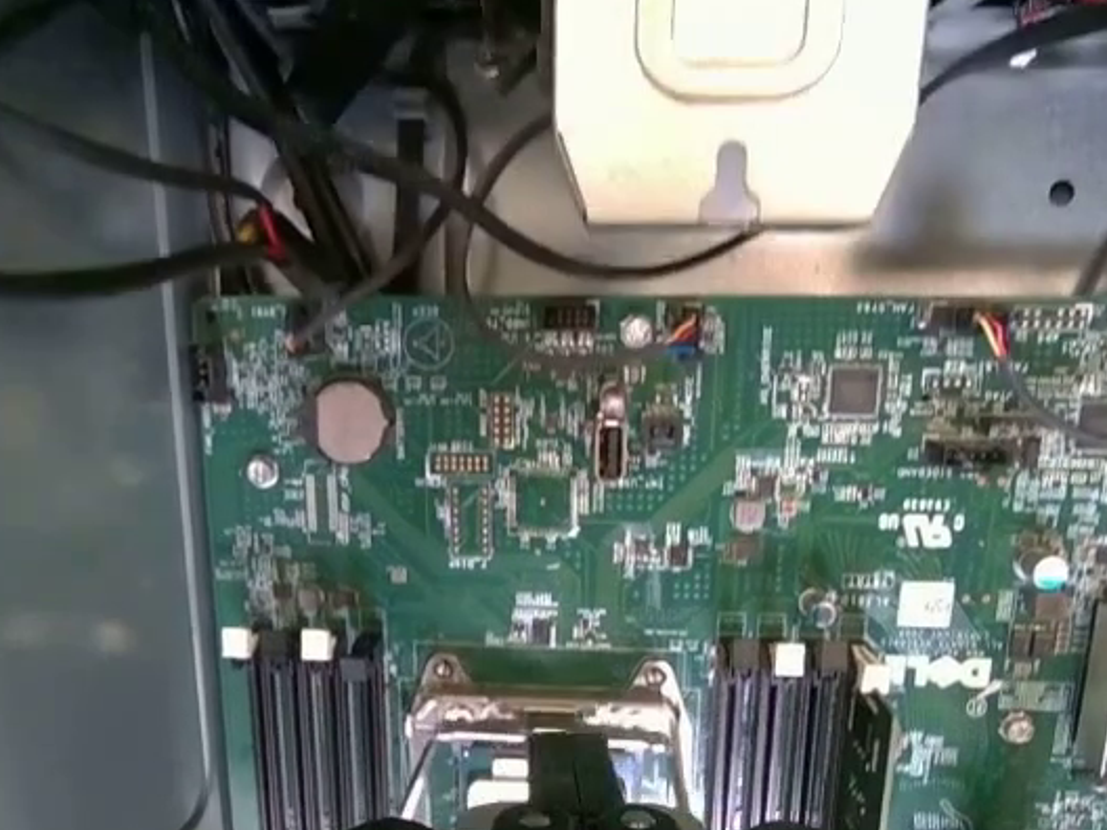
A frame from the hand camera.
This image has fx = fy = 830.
How wide must the gripper open to fit around the chip at (854,386) in centimeters?
Answer: 1.2
Tell me how far into the scene the chip at (854,386) sits, measured from the camera. Answer in centimeters.
Answer: 19.6
